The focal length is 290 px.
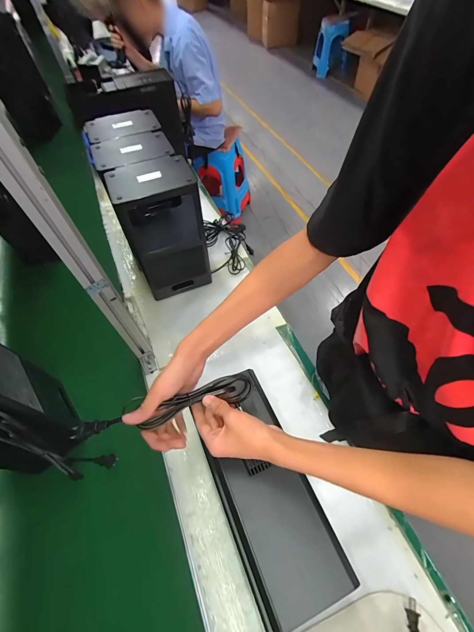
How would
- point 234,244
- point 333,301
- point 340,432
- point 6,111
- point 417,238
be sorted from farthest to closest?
point 6,111
point 333,301
point 234,244
point 340,432
point 417,238

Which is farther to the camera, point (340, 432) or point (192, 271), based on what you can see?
point (192, 271)

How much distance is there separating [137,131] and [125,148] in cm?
8.7

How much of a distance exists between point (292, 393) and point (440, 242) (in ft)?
1.849

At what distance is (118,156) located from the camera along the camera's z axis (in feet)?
2.356

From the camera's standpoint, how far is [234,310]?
420 millimetres

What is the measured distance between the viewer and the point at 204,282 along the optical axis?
918 millimetres

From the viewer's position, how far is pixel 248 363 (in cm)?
78.7

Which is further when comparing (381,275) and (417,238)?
(381,275)

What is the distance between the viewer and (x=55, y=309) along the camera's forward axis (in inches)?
39.77

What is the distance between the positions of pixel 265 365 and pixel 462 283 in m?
0.587

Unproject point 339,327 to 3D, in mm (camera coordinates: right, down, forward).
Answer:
(195, 22, 543)

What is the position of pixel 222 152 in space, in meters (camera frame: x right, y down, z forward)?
(-0.090, -1.021, 1.797)

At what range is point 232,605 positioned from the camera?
0.525 metres

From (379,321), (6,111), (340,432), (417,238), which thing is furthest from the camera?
(6,111)

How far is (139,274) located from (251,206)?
1.493 meters

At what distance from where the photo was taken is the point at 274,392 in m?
0.745

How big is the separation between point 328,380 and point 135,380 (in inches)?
34.99

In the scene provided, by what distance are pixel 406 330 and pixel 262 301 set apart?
0.185 m

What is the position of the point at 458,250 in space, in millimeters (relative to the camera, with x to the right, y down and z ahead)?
(173, -51, 225)

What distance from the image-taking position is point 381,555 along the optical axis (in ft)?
1.844

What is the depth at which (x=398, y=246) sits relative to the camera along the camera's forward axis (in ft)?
0.948

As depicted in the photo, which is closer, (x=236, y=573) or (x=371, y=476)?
(x=371, y=476)
